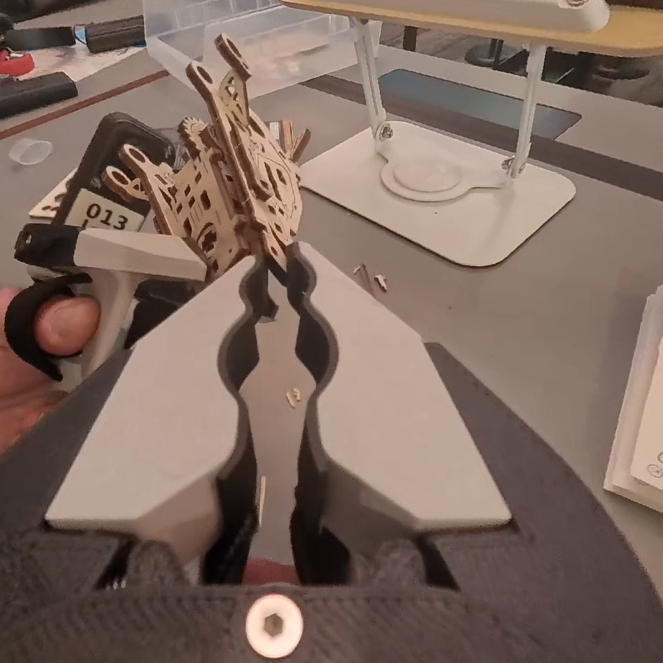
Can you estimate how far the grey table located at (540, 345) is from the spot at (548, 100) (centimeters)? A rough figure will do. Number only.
39
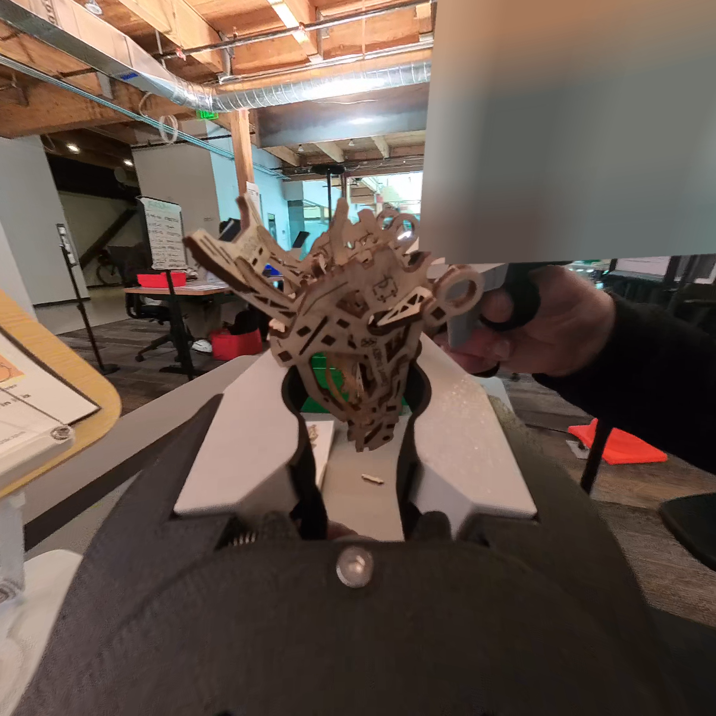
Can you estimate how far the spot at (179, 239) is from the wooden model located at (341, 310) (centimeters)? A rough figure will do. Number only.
189
